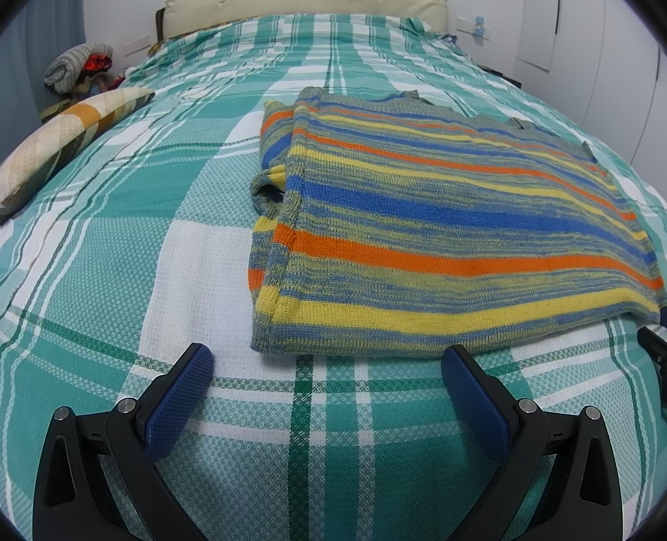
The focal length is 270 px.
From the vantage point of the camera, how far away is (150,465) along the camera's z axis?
0.123 ft

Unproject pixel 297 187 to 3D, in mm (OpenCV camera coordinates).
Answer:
(-16, -36, 114)

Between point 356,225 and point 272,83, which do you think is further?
point 272,83

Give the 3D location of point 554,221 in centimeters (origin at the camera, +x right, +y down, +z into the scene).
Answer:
(13.1, -2.9, 12.1)

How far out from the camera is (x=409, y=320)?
0.092 meters

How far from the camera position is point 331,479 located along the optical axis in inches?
2.38

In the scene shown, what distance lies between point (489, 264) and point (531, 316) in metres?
0.030

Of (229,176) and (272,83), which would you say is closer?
(229,176)

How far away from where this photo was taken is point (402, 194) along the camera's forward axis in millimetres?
124

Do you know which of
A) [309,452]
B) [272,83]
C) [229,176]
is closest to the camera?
[309,452]

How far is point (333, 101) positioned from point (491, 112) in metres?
0.232

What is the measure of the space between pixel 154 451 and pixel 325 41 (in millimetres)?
1305

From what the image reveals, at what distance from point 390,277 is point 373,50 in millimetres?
1105

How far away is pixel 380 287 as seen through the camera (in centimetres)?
9.9

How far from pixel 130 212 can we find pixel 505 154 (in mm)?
261

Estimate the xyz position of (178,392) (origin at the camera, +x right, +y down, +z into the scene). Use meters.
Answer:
(-0.046, 0.036, 0.066)

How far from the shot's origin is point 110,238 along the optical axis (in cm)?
11.4

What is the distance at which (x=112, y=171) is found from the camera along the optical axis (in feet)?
0.536

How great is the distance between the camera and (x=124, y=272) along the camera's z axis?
0.333 feet

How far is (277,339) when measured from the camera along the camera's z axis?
86 mm

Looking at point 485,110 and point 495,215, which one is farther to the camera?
point 485,110

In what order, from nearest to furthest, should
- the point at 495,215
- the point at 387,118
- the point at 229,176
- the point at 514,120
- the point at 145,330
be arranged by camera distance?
1. the point at 145,330
2. the point at 495,215
3. the point at 229,176
4. the point at 387,118
5. the point at 514,120

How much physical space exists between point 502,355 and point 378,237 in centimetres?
7.1
